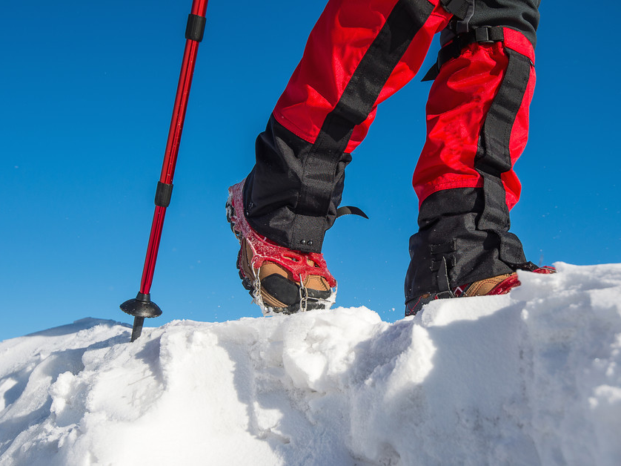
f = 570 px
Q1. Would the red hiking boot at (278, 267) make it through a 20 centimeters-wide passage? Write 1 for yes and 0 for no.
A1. 1

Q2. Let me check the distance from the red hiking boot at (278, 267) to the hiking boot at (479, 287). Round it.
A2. Best guess: 33 centimeters.

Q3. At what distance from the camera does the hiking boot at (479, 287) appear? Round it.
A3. 80 centimeters, roughly.

